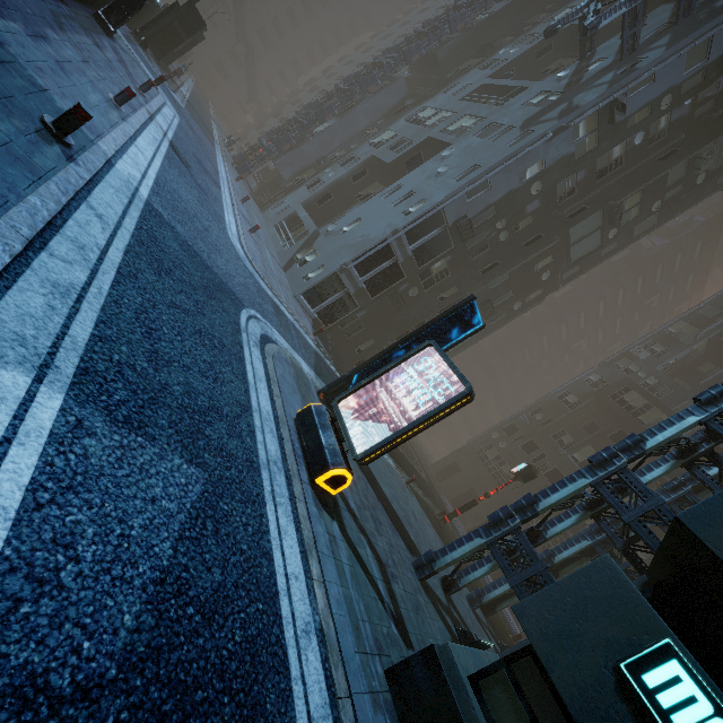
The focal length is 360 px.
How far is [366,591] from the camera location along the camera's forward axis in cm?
610

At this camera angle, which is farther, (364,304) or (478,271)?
(478,271)

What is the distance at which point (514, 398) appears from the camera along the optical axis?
58969 millimetres

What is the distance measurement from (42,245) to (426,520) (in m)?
15.8

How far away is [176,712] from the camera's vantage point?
243cm

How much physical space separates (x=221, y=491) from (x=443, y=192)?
17635mm

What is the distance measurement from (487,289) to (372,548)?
1830 cm

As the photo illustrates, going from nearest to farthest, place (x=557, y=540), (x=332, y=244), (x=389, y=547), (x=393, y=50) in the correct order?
1. (x=389, y=547)
2. (x=332, y=244)
3. (x=557, y=540)
4. (x=393, y=50)

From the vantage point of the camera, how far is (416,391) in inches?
2058

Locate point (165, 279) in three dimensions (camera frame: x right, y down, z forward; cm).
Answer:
(-328, -137, 605)

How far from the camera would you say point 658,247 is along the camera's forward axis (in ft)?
161

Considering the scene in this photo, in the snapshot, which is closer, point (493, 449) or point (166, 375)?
point (166, 375)

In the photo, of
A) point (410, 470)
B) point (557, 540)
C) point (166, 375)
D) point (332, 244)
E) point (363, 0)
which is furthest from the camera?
point (363, 0)

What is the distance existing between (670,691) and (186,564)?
5182 mm

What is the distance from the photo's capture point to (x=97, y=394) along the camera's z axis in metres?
3.36

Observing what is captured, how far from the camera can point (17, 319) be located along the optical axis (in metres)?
3.06

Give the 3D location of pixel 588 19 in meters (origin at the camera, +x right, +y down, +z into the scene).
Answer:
(10.59, -15.98, 16.91)

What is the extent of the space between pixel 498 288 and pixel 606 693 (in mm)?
20759

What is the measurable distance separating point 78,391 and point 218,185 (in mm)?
16513

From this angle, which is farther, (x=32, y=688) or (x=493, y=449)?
(x=493, y=449)

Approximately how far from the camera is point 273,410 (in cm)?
718

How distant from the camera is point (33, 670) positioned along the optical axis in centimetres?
192

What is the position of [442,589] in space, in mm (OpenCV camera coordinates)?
(2489, 7015, 11141)
